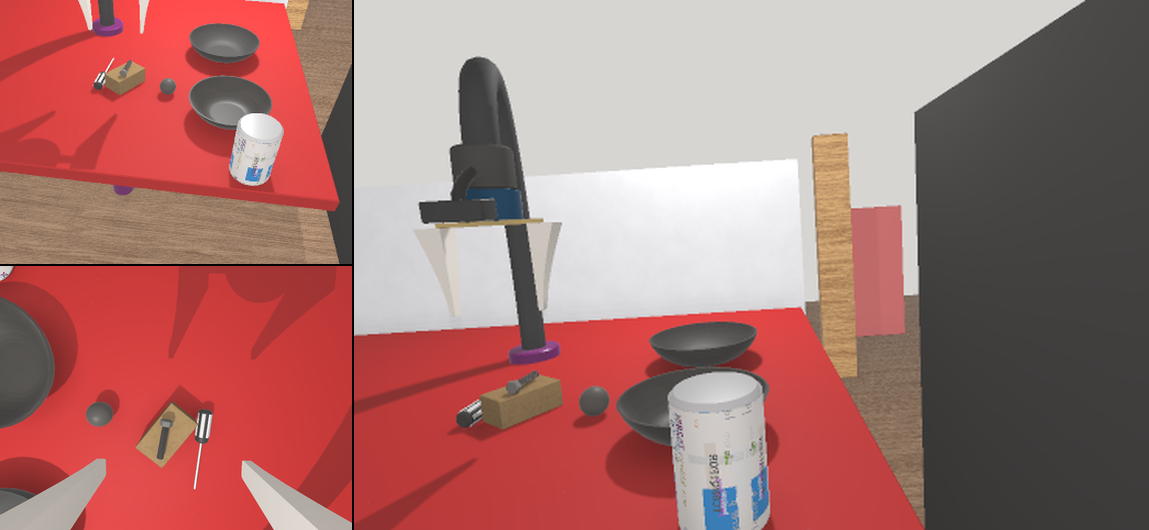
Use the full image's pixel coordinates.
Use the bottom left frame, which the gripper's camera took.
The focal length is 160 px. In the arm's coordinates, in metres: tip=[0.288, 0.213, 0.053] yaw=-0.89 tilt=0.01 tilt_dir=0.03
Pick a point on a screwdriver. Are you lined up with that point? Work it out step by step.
Screwdriver: pixel (202, 433)
Spot straight below the gripper: (174, 429)
Error right in the image ~ 0.043 m
Error up in the image ~ -0.010 m
Image right, in the arm's axes = (cos(yaw), sin(yaw)) = (cos(-0.89), sin(-0.89)) = (0.629, -0.777)
Image up, in the arm's axes = (-sin(yaw), cos(yaw)) = (0.777, 0.629)
Move = error right * image right + error up * image up = 0.043 * (0.629, -0.777) + (-0.010) * (0.777, 0.629) = (0.019, -0.040) m
New position = tip + move = (0.288, 0.213) + (0.019, -0.040) = (0.307, 0.173) m
Distance to move = sqrt(0.019**2 + (-0.040)**2) = 0.044 m
Lined up (within 0.02 m)? 0.044 >= 0.02, so no
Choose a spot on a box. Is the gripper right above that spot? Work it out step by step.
Box: pixel (174, 434)
Spot straight below the gripper: (174, 429)
Error right in the image ~ 0.000 m
Error up in the image ~ -0.006 m
Image right, in the arm's axes = (cos(yaw), sin(yaw)) = (cos(-0.89), sin(-0.89)) = (0.629, -0.777)
Image up, in the arm's axes = (-sin(yaw), cos(yaw)) = (0.777, 0.629)
Move = error right * image right + error up * image up = 0.000 * (0.629, -0.777) + (-0.006) * (0.777, 0.629) = (-0.005, -0.004) m
New position = tip + move = (0.288, 0.213) + (-0.005, -0.004) = (0.283, 0.209) m
Distance to move = sqrt((-0.005)**2 + (-0.004)**2) = 0.006 m
Lined up (within 0.02 m)? 0.006 < 0.02, so yes
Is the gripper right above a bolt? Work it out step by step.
Bolt: pixel (163, 437)
Spot straight below the gripper: (174, 429)
Error right in the image ~ -0.014 m
Error up in the image ~ -0.008 m
Image right, in the arm's axes = (cos(yaw), sin(yaw)) = (cos(-0.89), sin(-0.89)) = (0.629, -0.777)
Image up, in the arm's axes = (-sin(yaw), cos(yaw)) = (0.777, 0.629)
Move = error right * image right + error up * image up = -0.014 * (0.629, -0.777) + (-0.008) * (0.777, 0.629) = (-0.015, 0.006) m
New position = tip + move = (0.288, 0.213) + (-0.015, 0.006) = (0.273, 0.219) m
Distance to move = sqrt((-0.015)**2 + 0.006**2) = 0.016 m
Lined up (within 0.02 m)? 0.016 < 0.02, so yes
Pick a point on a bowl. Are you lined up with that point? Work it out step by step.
Bowl: pixel (22, 364)
Spot straight below the gripper: (174, 429)
Error right in the image ~ -0.236 m
Error up in the image ~ 0.091 m
Image right, in the arm's axes = (cos(yaw), sin(yaw)) = (cos(-0.89), sin(-0.89)) = (0.629, -0.777)
Image up, in the arm's axes = (-sin(yaw), cos(yaw)) = (0.777, 0.629)
Move = error right * image right + error up * image up = -0.236 * (0.629, -0.777) + 0.091 * (0.777, 0.629) = (-0.078, 0.241) m
New position = tip + move = (0.288, 0.213) + (-0.078, 0.241) = (0.210, 0.454) m
Distance to move = sqrt((-0.078)**2 + 0.241**2) = 0.253 m
Lined up (within 0.02 m)? 0.253 >= 0.02, so no
